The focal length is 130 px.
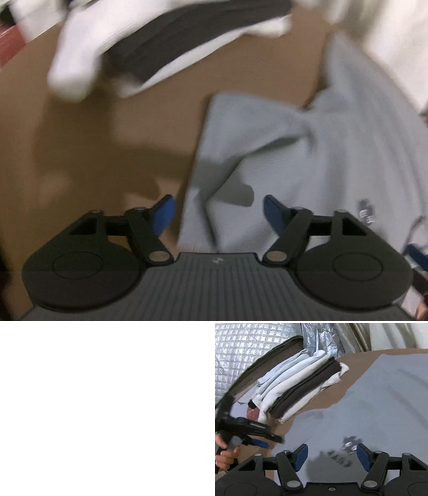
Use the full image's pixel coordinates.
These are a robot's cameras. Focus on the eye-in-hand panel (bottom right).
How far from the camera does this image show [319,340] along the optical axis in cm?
108.2

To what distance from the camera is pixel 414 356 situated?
1.267ft

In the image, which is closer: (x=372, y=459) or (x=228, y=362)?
(x=372, y=459)

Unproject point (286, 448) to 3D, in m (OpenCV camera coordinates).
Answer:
(-0.099, 0.106, 0.345)

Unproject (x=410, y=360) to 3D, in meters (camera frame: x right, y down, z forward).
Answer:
(0.323, -0.188, 0.376)

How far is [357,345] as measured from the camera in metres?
1.14

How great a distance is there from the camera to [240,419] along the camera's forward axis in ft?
0.85

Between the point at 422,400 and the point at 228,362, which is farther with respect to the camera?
the point at 228,362

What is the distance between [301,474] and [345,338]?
1.18 meters

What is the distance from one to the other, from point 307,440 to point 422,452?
0.26m

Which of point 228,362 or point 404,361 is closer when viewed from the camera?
point 404,361

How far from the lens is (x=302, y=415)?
453 millimetres

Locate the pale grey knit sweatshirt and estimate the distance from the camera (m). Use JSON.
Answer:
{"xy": [394, 404], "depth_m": 0.262}

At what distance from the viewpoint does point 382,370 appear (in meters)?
0.41

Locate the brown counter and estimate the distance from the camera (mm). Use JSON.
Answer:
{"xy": [326, 399], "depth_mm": 462}

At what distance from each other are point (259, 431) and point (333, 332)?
1120 millimetres

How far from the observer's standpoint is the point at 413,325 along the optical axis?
43.9cm

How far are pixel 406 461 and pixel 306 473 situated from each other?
213 mm

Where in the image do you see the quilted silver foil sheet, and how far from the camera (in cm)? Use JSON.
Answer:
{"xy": [237, 339], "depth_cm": 76.9}

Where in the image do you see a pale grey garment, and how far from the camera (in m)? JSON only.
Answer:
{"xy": [403, 404], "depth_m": 0.246}

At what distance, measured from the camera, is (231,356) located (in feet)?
2.58
